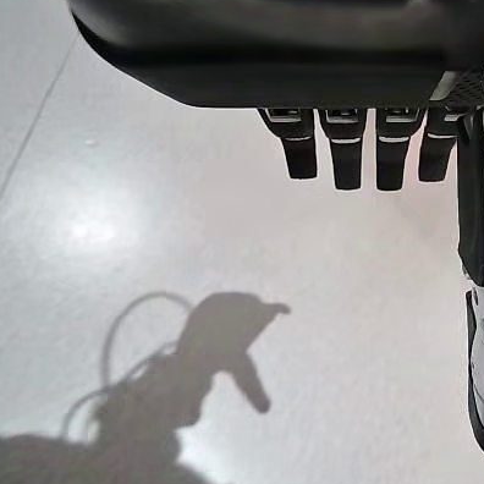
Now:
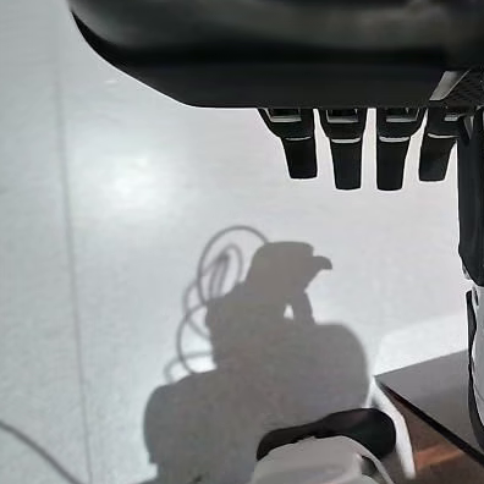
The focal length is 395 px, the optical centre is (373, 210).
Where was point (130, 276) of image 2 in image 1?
[0, 364]
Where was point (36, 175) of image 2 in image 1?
out of view
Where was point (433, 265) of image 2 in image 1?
[367, 431]
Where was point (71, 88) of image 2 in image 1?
[39, 138]
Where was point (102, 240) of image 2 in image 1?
out of view
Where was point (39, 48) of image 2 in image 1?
[26, 91]
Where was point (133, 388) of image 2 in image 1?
out of view
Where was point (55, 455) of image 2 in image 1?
out of view
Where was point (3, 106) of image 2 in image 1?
out of view
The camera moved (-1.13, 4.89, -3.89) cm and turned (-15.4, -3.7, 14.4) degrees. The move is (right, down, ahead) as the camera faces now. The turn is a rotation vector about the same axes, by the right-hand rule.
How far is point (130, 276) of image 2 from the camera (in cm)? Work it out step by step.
Same point in image 1: (0, 364)
Lens distortion: small
Without the rotation = (0, 364) rotated by (15.4, 3.7, -14.4) degrees = (104, 319)
Shift in y = 319 - 276 = 43 px
Pixels from centre = 319 - 210 = 109 px
Depth = (focal length × move down - pixels from centre × move ahead) / shift = (395 × 4.89 - 109 × (-3.89)) / 43 = (1931.55 - (-424.01)) / 43 = 2355.56 / 43 = 54.8 cm
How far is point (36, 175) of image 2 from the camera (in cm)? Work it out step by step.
Same point in image 1: out of view, so can't triangulate
Depth ≈ 54.8 cm
